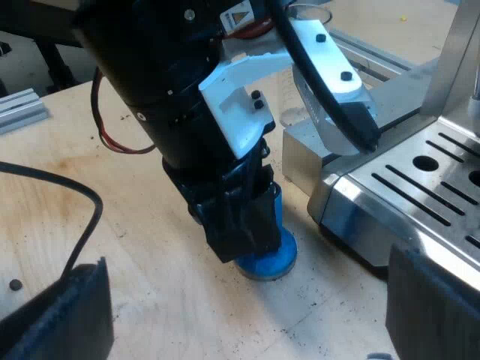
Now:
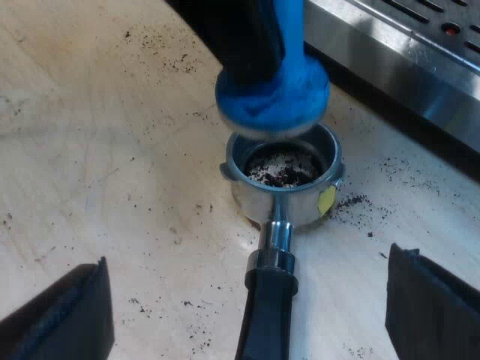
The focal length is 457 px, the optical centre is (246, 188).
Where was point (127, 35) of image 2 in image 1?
hidden
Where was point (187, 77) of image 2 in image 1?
[275, 287]
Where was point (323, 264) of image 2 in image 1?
out of view
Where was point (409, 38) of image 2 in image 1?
out of view
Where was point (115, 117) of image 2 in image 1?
[207, 330]
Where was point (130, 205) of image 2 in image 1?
out of view
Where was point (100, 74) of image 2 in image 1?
[193, 278]
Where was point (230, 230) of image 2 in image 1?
out of view
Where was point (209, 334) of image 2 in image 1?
out of view
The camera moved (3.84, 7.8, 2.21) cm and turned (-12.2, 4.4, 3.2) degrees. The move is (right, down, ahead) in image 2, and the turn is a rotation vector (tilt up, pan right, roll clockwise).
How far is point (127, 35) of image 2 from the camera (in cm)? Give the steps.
Same point in image 1: hidden, so can't triangulate
Depth ~ 35.5 cm
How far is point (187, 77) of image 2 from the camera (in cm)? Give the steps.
Same point in image 1: (275, 287)
Lens distortion: small
Without the rotation = (275, 287) rotated by (12.2, -4.4, -3.2) degrees = (242, 187)
Disparity in y = 187 - 77 = 110 px
Pixels from centre = 187 - 188 = -1 px
Depth = (focal length * move down - pixels from centre * move ahead) / disparity = (457 * 7.8 - (-1) * 2.21) / 110 = (3564.6 - (-2.21)) / 110 = 3566.81 / 110 = 32.4 cm
